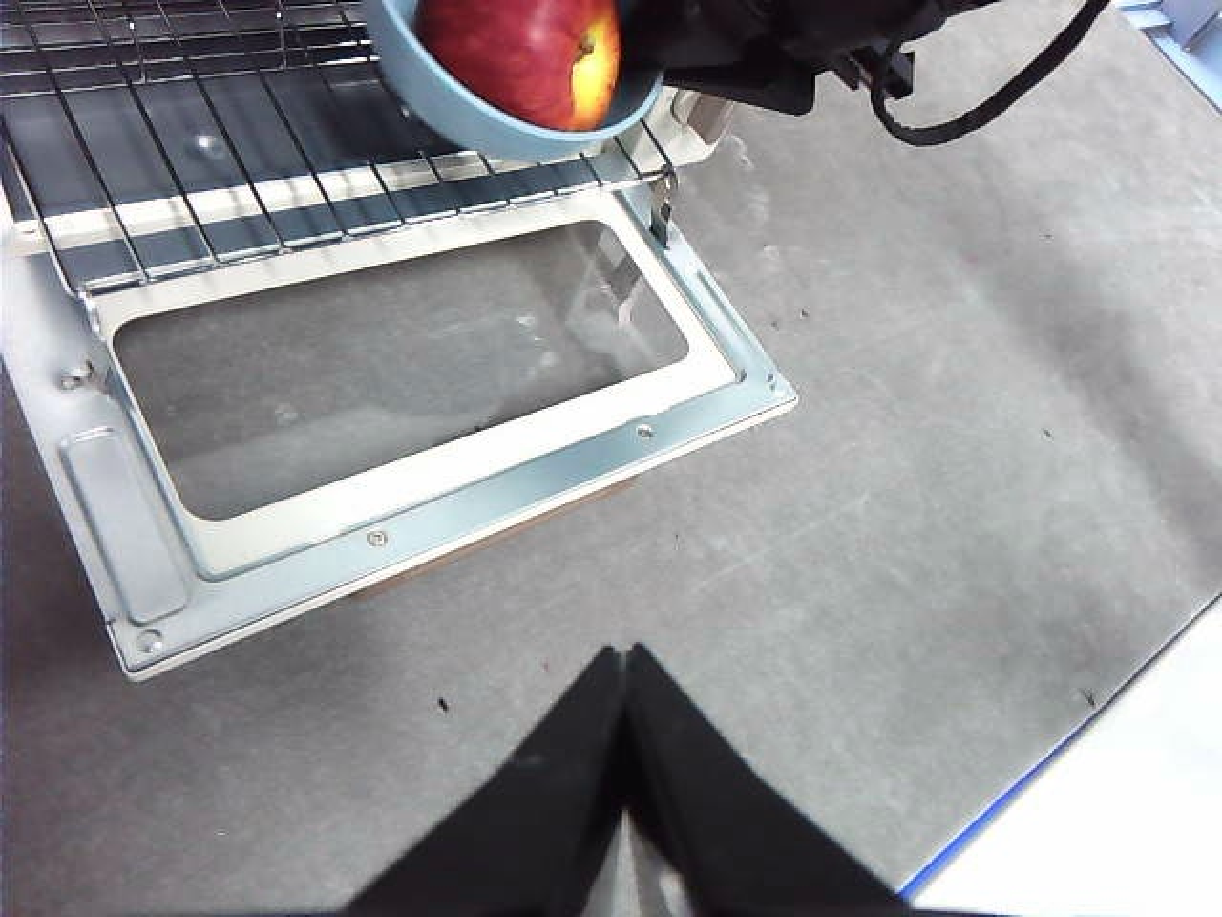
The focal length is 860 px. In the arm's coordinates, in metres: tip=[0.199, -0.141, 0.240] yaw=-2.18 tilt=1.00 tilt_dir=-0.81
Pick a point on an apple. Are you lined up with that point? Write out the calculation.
Apple: at (541, 58)
Going straight down, the gripper lands at: (438, 908)
Error right in the picture ≈ -0.012 m (measured in the arm's xy plane; from this camera angle, the point appears right of the landing spot)
Error up in the picture ≈ 0.243 m
Picture right, in the arm's axes = (cos(yaw), sin(yaw)) = (cos(-2.18), sin(-2.18)) = (-0.572, -0.820)
Picture up, in the arm's axes = (-sin(yaw), cos(yaw)) = (0.820, -0.572)
Move = error right × picture right + error up × picture up = -0.012 × (-0.572, -0.820) + 0.243 × (0.820, -0.572) = (0.206, -0.129) m
Goal = tip + move = (0.199, -0.141) + (0.206, -0.129) = (0.405, -0.270) m
Length of the move = √(0.206² + (-0.129)²) = 0.243 m
Lined up (within 0.02 m)? 0.243 ≥ 0.02, so no
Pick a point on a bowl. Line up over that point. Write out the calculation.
Bowl: at (440, 100)
Going straight down, the gripper lands at: (438, 908)
Error right in the picture ≈ -0.044 m
Error up in the picture ≈ 0.226 m
Picture right, in the arm's axes = (cos(yaw), sin(yaw)) = (cos(-2.18), sin(-2.18)) = (-0.572, -0.820)
Picture up, in the arm's axes = (-sin(yaw), cos(yaw)) = (0.820, -0.572)
Move = error right × picture right + error up × picture up = -0.044 × (-0.572, -0.820) + 0.226 × (0.820, -0.572) = (0.210, -0.093) m
Goal = tip + move = (0.199, -0.141) + (0.210, -0.093) = (0.409, -0.234) m
Length of the move = √(0.210² + (-0.093)²) = 0.230 m
Lined up before moving (within 0.02 m)? 0.230 ≥ 0.02, so no
